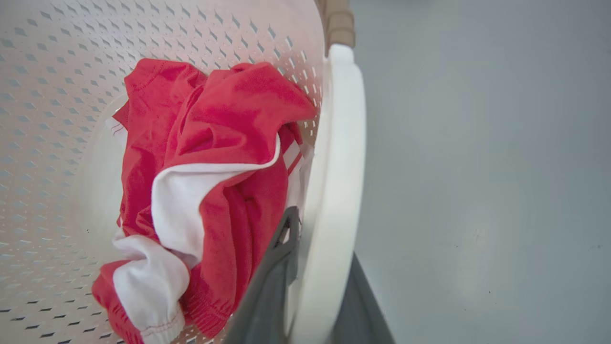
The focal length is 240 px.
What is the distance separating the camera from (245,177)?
136 mm

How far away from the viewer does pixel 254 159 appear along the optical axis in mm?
136

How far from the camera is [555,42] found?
29.2cm

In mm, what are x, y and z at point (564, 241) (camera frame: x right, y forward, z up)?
(312, 263, -82)

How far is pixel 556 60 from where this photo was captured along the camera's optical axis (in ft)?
0.94

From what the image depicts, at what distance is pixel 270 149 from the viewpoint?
0.450 feet

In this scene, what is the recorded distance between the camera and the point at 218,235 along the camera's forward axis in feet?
0.43

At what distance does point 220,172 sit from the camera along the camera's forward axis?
13.0 centimetres

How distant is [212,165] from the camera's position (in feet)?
0.42

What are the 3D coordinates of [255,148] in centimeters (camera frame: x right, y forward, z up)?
(-2.9, 13.9, 1.5)

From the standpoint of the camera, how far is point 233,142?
0.14 meters
